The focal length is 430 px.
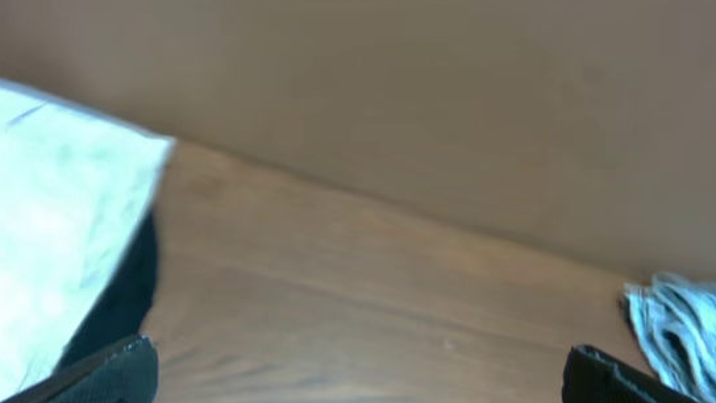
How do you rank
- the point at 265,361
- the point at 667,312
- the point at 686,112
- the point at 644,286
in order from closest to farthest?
the point at 265,361 < the point at 686,112 < the point at 667,312 < the point at 644,286

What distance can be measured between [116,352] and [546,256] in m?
0.605

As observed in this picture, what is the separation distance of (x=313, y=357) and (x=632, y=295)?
0.443m

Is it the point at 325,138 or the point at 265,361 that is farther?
the point at 325,138

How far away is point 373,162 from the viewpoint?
1.732 ft

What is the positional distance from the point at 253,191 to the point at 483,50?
0.971 feet

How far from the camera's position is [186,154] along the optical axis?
0.517 metres

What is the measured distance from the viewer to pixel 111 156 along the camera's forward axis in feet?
1.446

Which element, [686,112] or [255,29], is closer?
[255,29]

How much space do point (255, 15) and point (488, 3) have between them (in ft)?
0.708

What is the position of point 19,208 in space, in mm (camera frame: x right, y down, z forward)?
(-278, 6, 352)

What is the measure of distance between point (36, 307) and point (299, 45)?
0.315 metres

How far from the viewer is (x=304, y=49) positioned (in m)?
0.430

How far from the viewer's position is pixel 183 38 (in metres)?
0.432

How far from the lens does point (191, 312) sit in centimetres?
38.2

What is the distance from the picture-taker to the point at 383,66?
43.6cm

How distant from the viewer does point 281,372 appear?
369 mm

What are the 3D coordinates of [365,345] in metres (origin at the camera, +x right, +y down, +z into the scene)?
(0.007, 0.140, 0.411)

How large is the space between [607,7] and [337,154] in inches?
12.21

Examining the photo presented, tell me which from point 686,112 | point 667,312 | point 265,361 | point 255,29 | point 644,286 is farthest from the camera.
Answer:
point 644,286

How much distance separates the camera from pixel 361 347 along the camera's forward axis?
0.409 metres

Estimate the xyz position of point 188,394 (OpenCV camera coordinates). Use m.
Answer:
(-0.133, 0.152, 0.334)

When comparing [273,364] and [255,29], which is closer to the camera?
[273,364]
